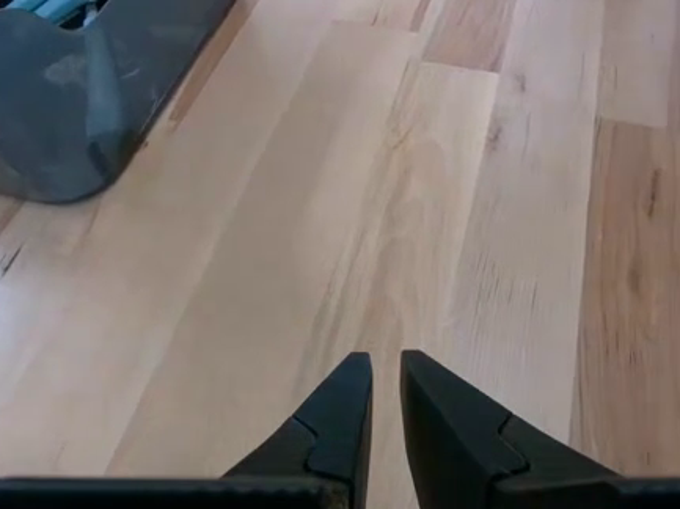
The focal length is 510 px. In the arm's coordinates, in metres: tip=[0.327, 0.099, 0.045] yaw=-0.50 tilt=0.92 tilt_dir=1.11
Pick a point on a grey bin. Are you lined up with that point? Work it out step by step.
Grey bin: pixel (21, 117)
Spot straight below the gripper: (387, 446)
Offset right in the image ≈ -0.118 m
Offset up in the image ≈ 0.095 m
Image right, in the arm's axes = (cos(yaw), sin(yaw)) = (cos(-0.50), sin(-0.50)) = (0.878, -0.479)
Image up, in the arm's axes = (-sin(yaw), cos(yaw)) = (0.479, 0.878)
Move = offset right * image right + offset up * image up = -0.118 * (0.878, -0.479) + 0.095 * (0.479, 0.878) = (-0.058, 0.140) m
Goal = tip + move = (0.327, 0.099) + (-0.058, 0.140) = (0.269, 0.239) m
Length of the move = sqrt((-0.058)^2 + 0.140^2) = 0.152 m
Lined up (within 0.02 m)? 0.152 >= 0.02, so no
